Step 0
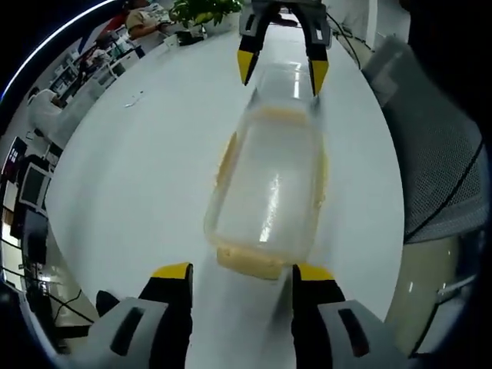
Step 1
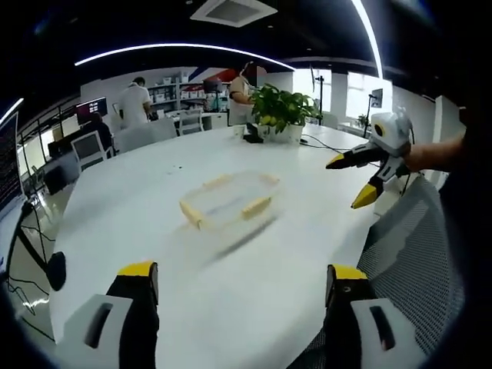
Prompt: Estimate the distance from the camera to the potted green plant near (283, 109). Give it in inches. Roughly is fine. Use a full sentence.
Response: By my estimate, the potted green plant near (283, 109) is 29 inches from the camera.

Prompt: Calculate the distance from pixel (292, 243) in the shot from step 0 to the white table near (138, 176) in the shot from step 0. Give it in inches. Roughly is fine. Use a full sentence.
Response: The distance of pixel (292, 243) in the shot from step 0 from the white table near (138, 176) in the shot from step 0 is about 9 inches.

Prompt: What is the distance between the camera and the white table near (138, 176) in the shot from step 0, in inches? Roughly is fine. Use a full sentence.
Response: The z-distance from the camera to the white table near (138, 176) in the shot from step 0 is 8 inches.

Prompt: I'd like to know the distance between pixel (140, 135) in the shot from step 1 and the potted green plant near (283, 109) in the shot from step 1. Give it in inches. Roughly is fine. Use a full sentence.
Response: Going straight from pixel (140, 135) in the shot from step 1 to the potted green plant near (283, 109) in the shot from step 1 covers 37 inches.

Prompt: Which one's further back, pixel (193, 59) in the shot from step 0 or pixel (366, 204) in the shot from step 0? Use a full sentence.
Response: Comparing pixel (366, 204) in the shot from step 0 and pixel (193, 59) in the shot from step 0, the more distant object is pixel (193, 59) in the shot from step 0.

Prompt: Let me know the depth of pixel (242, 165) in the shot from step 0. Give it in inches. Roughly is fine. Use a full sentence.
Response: The estimated depth of pixel (242, 165) in the shot from step 0 from the camera is 7 inches.

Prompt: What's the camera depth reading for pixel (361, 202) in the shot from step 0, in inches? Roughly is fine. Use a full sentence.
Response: The picture puts pixel (361, 202) in the shot from step 0 at a depth of 6 inches.

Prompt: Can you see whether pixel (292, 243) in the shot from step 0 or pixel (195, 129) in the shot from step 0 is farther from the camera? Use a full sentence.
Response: Given pixel (292, 243) in the shot from step 0 and pixel (195, 129) in the shot from step 0, the farther one from the lens is pixel (195, 129) in the shot from step 0.

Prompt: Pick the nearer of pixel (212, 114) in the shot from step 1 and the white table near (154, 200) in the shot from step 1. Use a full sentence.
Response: Between the white table near (154, 200) in the shot from step 1 and pixel (212, 114) in the shot from step 1, the nearer to the camera turns out to be the white table near (154, 200) in the shot from step 1.

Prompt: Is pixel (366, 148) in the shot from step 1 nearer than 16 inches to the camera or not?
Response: Yes

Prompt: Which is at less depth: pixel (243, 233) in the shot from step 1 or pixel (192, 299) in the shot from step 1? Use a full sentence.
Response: Checking pixel (243, 233) in the shot from step 1 against pixel (192, 299) in the shot from step 1, the one with less depth is pixel (192, 299) in the shot from step 1.

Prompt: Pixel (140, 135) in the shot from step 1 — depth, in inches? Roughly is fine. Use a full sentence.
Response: Measured from the camera, pixel (140, 135) in the shot from step 1 is 36 inches away.

